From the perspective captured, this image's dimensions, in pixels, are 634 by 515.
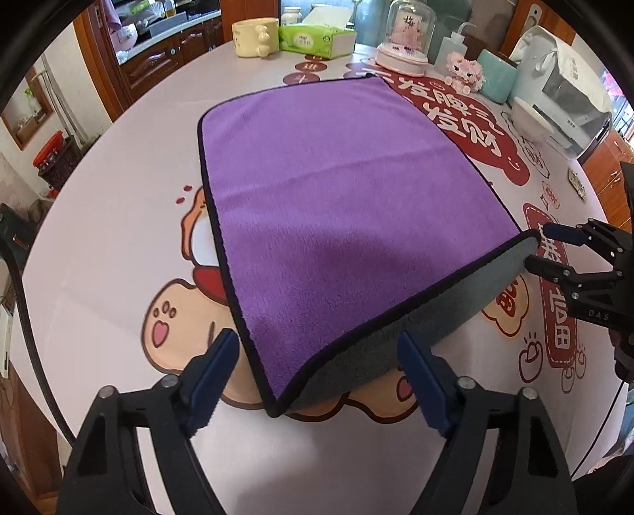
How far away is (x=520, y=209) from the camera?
21.9cm

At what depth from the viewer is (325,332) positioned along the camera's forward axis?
0.151 metres

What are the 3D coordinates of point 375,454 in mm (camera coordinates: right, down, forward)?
(40, 124, 124)

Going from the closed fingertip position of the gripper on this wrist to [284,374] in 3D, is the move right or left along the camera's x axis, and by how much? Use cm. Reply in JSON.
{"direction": "left", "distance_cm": 1.9}

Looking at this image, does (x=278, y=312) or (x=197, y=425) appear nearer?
(x=197, y=425)

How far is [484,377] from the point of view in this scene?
5.71 inches

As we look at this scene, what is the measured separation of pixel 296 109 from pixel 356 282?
218 mm

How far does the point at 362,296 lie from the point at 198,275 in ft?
0.387

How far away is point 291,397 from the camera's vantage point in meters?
0.116

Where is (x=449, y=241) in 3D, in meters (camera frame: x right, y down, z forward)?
(0.114, -0.022, 0.184)

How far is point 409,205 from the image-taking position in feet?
0.640

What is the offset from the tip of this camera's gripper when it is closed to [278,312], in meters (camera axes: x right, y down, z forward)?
(-0.023, -0.006, 0.024)

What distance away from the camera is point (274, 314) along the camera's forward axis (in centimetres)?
15.3

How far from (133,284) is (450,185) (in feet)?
1.006

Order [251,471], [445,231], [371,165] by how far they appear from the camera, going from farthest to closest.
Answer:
[371,165] > [445,231] > [251,471]

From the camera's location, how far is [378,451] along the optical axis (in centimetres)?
12.5

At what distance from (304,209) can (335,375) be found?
0.122m

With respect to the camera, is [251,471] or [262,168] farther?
[262,168]

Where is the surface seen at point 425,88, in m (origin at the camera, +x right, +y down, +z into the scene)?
(0.200, -0.326, 0.321)

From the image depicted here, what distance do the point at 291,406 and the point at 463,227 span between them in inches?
7.86

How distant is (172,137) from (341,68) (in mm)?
307

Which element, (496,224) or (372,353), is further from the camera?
(496,224)

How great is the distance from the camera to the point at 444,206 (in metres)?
0.199

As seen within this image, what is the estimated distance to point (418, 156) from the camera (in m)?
0.223

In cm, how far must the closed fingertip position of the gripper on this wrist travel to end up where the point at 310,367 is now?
2.1

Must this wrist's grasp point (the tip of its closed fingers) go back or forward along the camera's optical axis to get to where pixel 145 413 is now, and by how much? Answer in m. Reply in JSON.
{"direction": "back", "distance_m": 0.077}

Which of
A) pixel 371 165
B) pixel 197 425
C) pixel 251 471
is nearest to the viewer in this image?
pixel 197 425
